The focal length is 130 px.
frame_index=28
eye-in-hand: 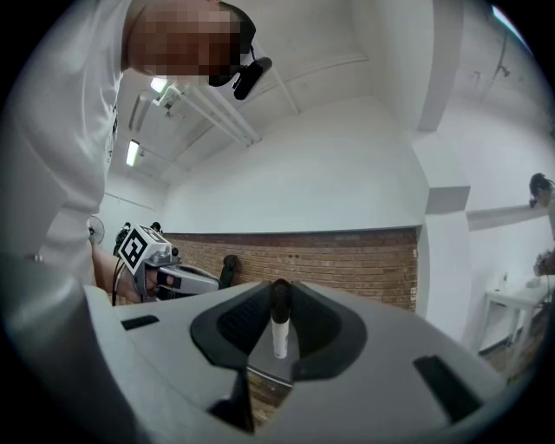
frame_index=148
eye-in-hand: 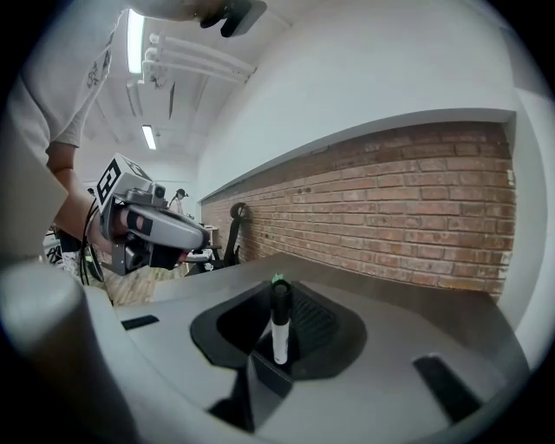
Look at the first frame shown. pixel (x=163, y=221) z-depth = 129 in
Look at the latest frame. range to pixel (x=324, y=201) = 28 in
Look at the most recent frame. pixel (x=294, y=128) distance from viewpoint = 27 in
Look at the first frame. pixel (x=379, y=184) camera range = 35 in
